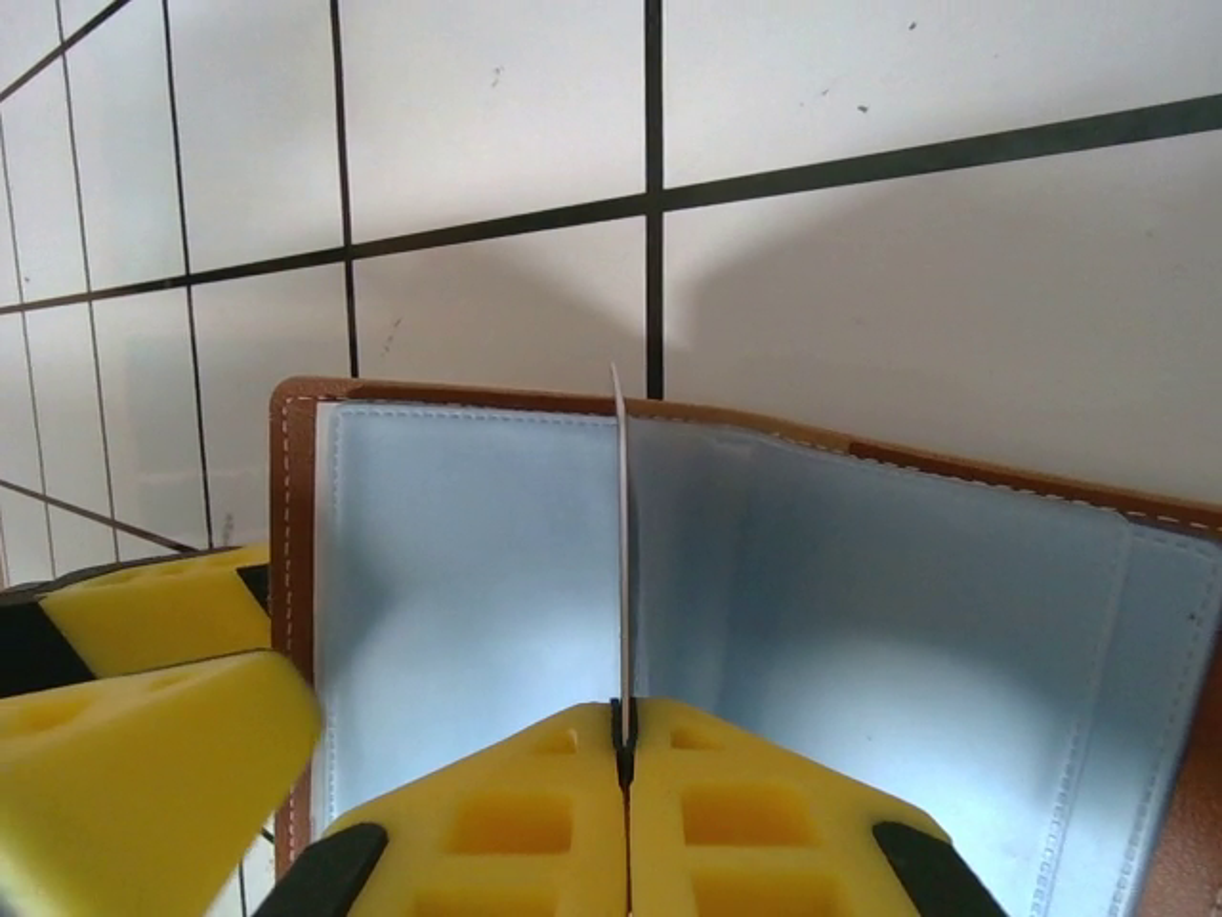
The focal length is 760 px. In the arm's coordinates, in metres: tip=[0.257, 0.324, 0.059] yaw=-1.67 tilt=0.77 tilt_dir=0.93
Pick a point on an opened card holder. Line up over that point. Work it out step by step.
Opened card holder: at (764, 612)
Where the gripper would land: (765, 666)
Error right in the image ≈ 0.000 m
Error up in the image ≈ 0.009 m
Image right, in the arm's axes = (cos(yaw), sin(yaw)) = (cos(-1.67), sin(-1.67)) = (-0.099, -0.995)
Image up, in the arm's axes = (-sin(yaw), cos(yaw)) = (0.995, -0.099)
Move = error right × image right + error up × image up = 0.000 × (-0.099, -0.995) + 0.009 × (0.995, -0.099) = (0.009, -0.001) m
Target = tip + move = (0.257, 0.324) + (0.009, -0.001) = (0.266, 0.323) m
Length of the move = √(0.009² + (-0.001)²) = 0.009 m
Already lined up (within 0.02 m)? 0.009 < 0.02, so yes
